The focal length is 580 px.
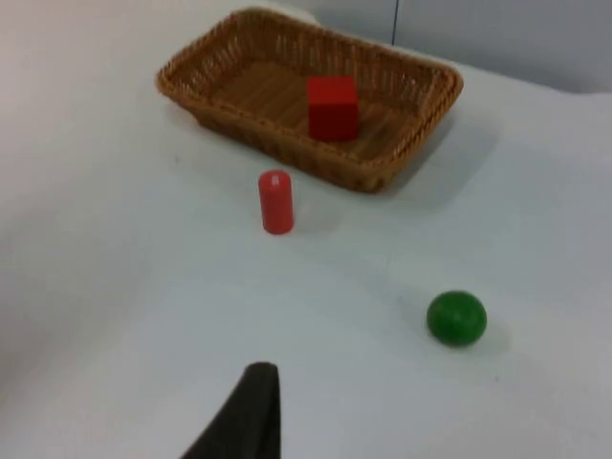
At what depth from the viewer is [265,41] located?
72.4 cm

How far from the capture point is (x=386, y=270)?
20.22 inches

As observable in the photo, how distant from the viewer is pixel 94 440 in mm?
413

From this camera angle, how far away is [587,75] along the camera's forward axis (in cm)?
70.9

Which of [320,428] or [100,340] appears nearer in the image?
[320,428]

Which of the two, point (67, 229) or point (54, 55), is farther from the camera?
point (54, 55)

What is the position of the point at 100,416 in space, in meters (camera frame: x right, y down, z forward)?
(-0.148, 0.123, 0.425)

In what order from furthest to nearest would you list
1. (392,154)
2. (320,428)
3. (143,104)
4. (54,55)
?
(54,55) > (143,104) > (392,154) > (320,428)

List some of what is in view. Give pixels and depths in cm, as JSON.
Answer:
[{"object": "green ball", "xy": [455, 317], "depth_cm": 43.7}]

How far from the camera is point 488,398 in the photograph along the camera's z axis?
0.430 metres

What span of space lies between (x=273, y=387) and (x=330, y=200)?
1.573ft

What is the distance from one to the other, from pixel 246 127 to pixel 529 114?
1.072 feet

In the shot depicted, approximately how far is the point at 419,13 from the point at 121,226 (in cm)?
48.5

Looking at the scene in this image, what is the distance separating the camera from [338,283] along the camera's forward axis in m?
0.505

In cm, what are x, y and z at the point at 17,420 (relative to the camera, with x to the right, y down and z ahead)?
(-20.7, 12.6, 42.4)

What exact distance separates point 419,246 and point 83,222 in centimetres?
31.8

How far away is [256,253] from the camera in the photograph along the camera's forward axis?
529 mm

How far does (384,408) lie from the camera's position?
42.6 centimetres
